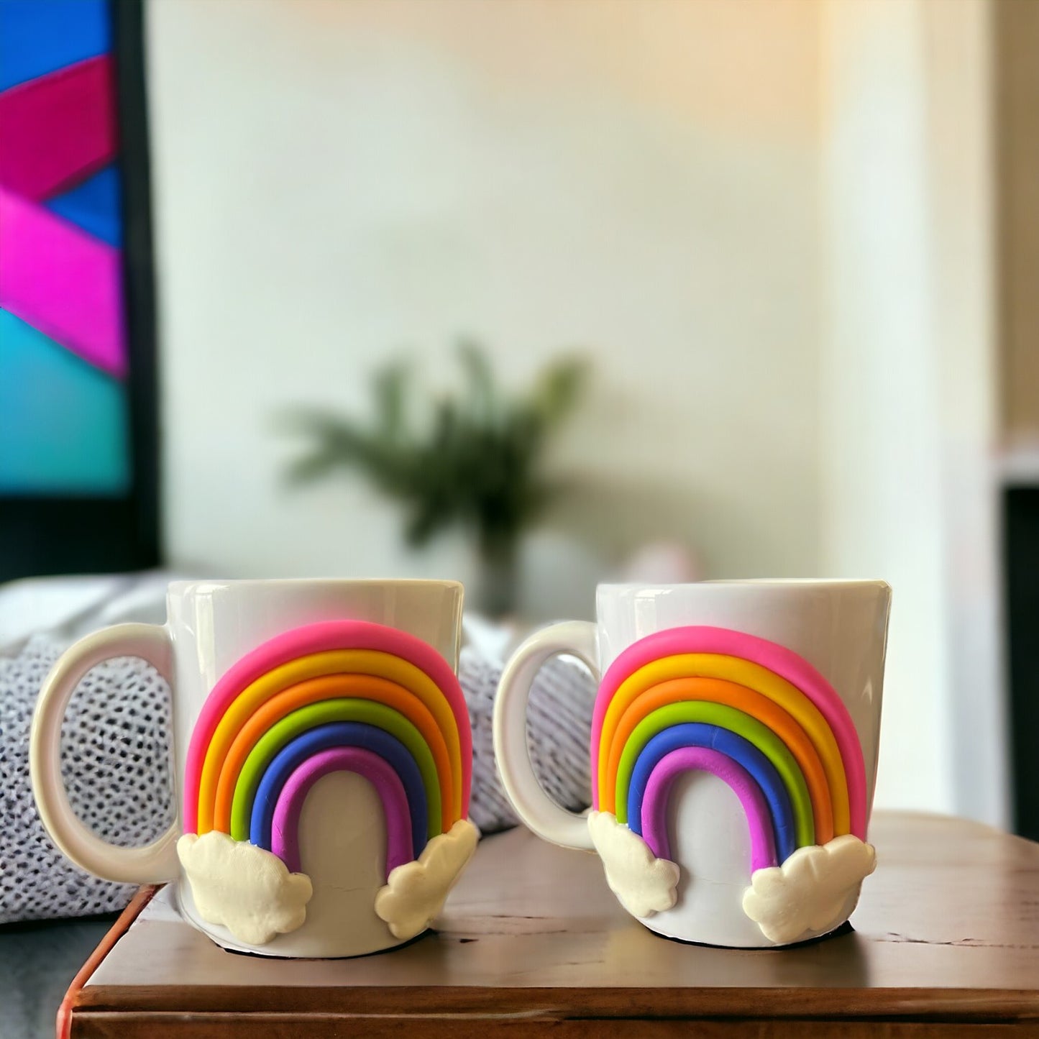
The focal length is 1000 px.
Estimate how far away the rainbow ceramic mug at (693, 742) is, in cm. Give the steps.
Edge pixels: (494, 754), (879, 754)
Actual size ≈ 12.6 cm
Apparent size = 879 - 494 = 385 px
Depth = focal length · actual size / apparent size = 1000 · 12.6 / 385 = 32.7 cm
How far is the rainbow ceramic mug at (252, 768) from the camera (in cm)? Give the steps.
Edge pixels: (30, 768), (471, 768)
Actual size ≈ 14.3 cm
Apparent size = 471 - 30 = 441 px
Depth = focal length · actual size / apparent size = 1000 · 14.3 / 441 = 32.4 cm
